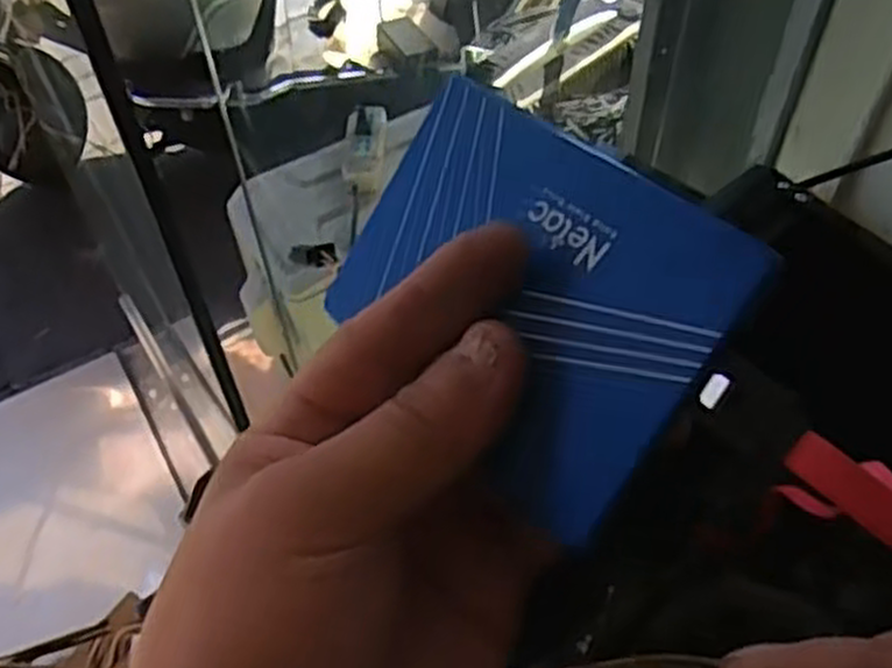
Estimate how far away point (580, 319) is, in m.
0.19
